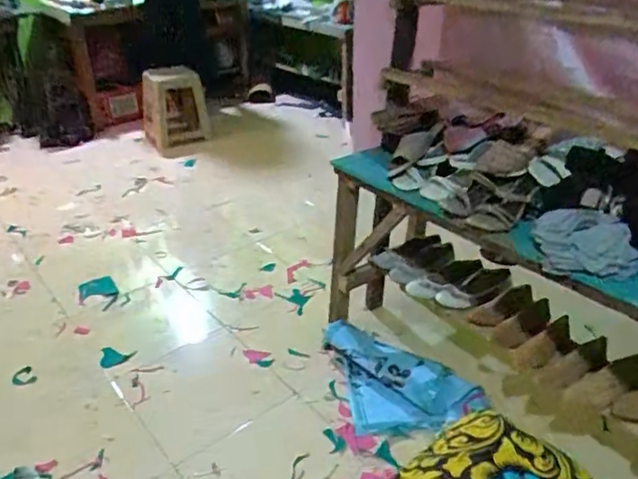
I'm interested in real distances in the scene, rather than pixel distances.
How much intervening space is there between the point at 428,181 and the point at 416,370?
58.0cm

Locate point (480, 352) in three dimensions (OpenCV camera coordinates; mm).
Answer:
(470, 330, 1651)

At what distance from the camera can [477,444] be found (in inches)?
32.38

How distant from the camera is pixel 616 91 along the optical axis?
4.057 feet

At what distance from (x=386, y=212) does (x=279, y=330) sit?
55.7 cm

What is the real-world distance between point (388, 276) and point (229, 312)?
1.812ft

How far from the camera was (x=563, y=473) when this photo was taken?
0.789 meters

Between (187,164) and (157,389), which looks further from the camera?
(187,164)

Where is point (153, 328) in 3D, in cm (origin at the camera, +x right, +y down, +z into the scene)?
(-62.4, 33.4, 210.3)

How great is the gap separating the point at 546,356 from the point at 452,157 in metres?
0.573

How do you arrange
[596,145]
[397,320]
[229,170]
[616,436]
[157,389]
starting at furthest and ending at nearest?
[229,170], [397,320], [157,389], [616,436], [596,145]

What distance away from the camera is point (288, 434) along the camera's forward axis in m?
1.483

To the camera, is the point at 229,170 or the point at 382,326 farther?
the point at 229,170

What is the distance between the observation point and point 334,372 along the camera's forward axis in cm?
165.2

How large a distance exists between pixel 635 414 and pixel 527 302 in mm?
354

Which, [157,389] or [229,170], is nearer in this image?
[157,389]

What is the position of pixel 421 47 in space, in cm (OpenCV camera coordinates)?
(28.3, -53.1, 155.9)

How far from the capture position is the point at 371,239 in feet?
4.950

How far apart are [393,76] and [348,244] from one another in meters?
0.481

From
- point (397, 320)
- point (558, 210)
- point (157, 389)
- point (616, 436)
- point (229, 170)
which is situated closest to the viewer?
point (558, 210)

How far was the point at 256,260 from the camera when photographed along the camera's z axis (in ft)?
7.263

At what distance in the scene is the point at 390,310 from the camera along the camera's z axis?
181.4 cm

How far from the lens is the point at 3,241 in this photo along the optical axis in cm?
231.7
